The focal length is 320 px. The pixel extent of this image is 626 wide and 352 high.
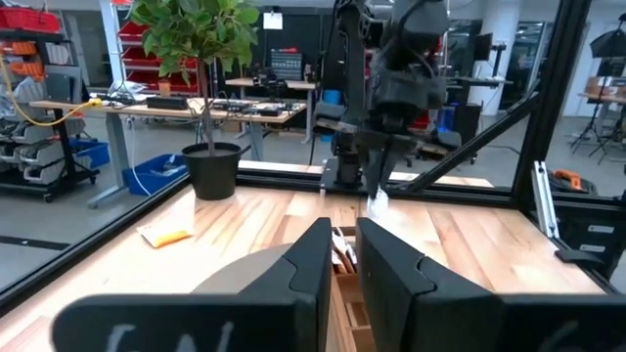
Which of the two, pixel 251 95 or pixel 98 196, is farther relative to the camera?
pixel 251 95

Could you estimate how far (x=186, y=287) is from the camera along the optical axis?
15.81 inches

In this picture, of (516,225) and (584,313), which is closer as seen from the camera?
(584,313)

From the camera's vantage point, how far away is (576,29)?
533 mm

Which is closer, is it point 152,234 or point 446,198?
point 152,234

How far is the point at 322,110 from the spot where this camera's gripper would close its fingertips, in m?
0.277

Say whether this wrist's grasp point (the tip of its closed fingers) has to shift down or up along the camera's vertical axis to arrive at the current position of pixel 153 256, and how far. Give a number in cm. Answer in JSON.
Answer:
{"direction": "down", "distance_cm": 9.5}

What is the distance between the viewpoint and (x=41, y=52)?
2181 millimetres

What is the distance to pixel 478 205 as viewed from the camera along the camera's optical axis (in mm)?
670

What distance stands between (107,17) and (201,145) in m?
5.204

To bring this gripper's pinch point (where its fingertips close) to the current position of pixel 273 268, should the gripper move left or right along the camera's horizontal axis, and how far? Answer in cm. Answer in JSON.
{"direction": "left", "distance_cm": 1.9}

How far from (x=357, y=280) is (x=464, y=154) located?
41.1 centimetres

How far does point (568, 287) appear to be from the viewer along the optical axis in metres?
0.428

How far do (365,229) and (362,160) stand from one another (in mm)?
316

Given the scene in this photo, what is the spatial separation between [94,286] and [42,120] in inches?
102.40

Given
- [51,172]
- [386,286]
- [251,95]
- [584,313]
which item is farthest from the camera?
[251,95]

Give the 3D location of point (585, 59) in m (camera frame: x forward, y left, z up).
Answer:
(4.298, -3.702, 1.642)

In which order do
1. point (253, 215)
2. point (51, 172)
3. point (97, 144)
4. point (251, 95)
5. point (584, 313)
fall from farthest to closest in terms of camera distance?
point (251, 95), point (97, 144), point (51, 172), point (253, 215), point (584, 313)

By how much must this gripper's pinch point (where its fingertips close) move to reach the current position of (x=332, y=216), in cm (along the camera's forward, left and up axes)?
(49.0, -2.1, -5.2)

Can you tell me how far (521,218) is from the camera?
2.040ft

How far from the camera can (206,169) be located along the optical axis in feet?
2.036

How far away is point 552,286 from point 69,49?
3.112 meters

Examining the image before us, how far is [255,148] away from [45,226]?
1.497 metres

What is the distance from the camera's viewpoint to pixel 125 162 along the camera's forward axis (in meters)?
2.672

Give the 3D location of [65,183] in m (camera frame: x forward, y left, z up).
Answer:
(2.535, 2.028, -0.037)

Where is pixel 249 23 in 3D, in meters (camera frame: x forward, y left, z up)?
(0.580, 0.121, 0.285)

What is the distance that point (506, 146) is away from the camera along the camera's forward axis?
12.389 ft
